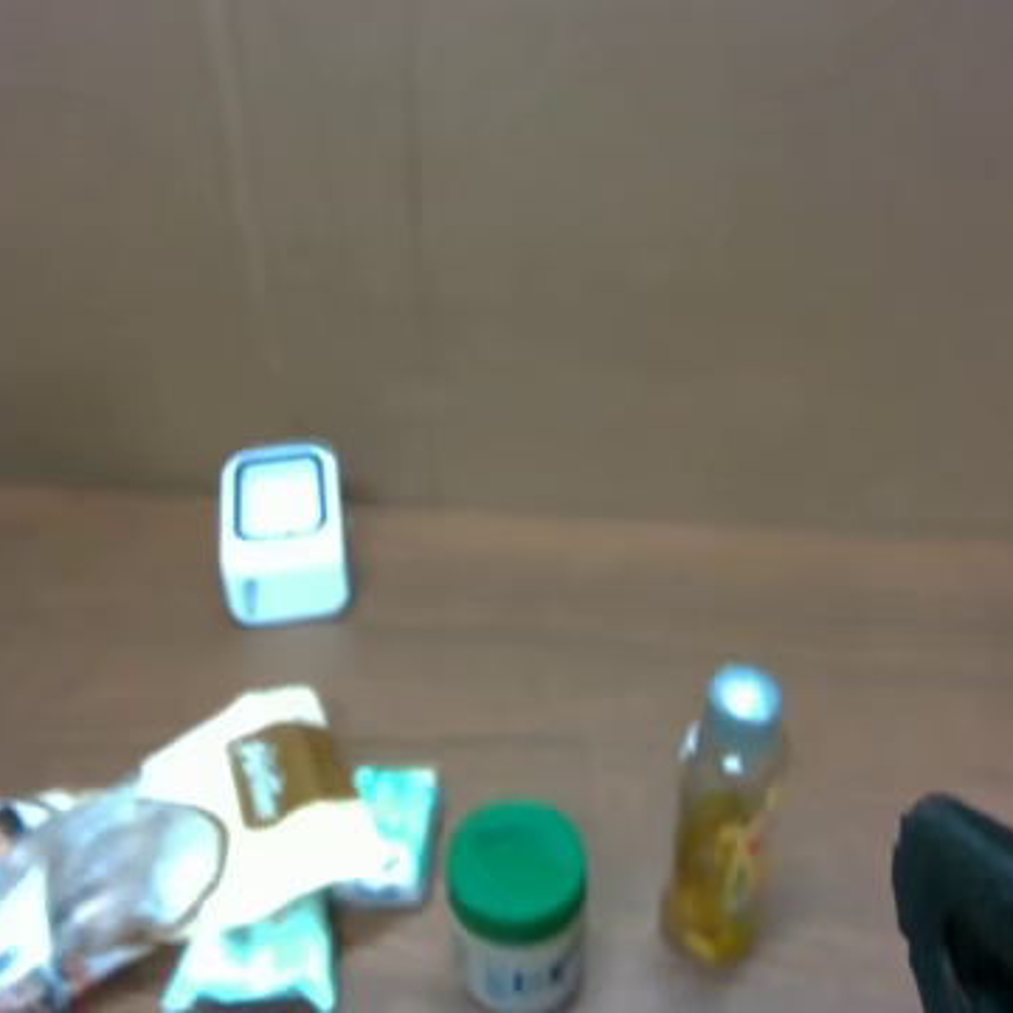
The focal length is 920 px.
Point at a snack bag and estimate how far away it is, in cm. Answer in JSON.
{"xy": [251, 769], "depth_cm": 50.2}
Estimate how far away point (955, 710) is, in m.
0.585
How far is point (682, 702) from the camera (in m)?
0.604
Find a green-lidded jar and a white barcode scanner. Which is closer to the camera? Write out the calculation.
Green-lidded jar: pixel (513, 845), depth ≈ 41.7 cm
White barcode scanner: pixel (282, 550), depth ≈ 67.5 cm
Compare the depths: 41.7 < 67.5
Closer: green-lidded jar
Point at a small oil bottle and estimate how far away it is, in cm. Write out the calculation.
Pixel: (738, 755)
Edges: (681, 807), (770, 823)
Size in the image = sqrt((770 - 681)^2 + (823 - 807)^2) = 90 px
True size ≈ 3.9 cm
Distance = focal length * true size / size in the image = 920 * 3.9 / 90 = 39.9 cm
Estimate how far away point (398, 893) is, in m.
0.483
